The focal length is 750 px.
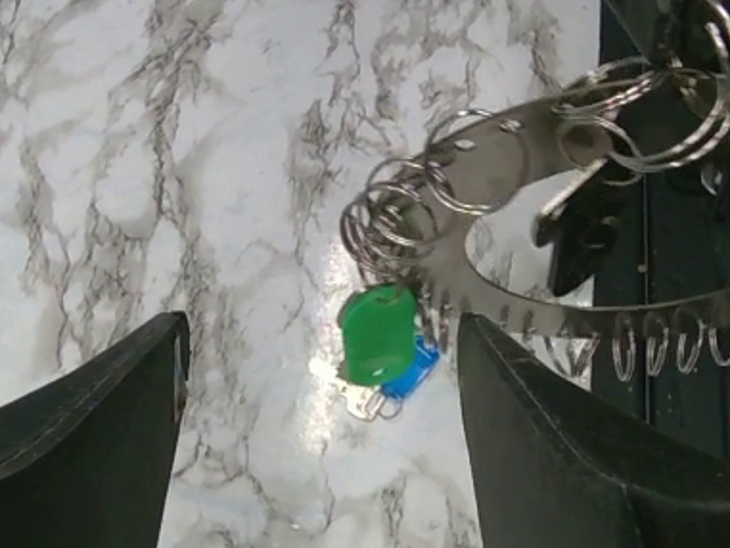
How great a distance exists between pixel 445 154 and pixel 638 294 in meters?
0.368

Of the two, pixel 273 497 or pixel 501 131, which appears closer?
pixel 501 131

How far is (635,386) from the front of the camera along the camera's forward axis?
1.554 ft

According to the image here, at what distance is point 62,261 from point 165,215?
0.078 m

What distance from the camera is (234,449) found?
464 millimetres

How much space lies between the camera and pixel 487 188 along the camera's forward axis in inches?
6.68

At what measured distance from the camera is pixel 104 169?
1.800ft

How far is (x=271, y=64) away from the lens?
580mm

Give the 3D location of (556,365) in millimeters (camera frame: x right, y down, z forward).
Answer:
(120, 57, 475)

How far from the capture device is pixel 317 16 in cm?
59.6

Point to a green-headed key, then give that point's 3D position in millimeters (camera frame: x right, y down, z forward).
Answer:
(376,332), at (3, 16, 207)

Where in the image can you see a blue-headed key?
[409, 372]

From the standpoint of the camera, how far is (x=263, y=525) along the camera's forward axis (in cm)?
44.7

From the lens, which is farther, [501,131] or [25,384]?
[25,384]

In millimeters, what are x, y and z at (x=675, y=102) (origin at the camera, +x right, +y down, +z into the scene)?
(58, -32, 139)

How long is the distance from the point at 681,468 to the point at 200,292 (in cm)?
45.4

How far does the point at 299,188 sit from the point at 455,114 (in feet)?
0.423

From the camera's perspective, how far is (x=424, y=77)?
1.865 ft

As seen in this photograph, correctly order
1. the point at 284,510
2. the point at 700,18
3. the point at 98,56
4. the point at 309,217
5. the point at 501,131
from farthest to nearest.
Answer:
the point at 98,56 > the point at 309,217 > the point at 284,510 > the point at 501,131 > the point at 700,18
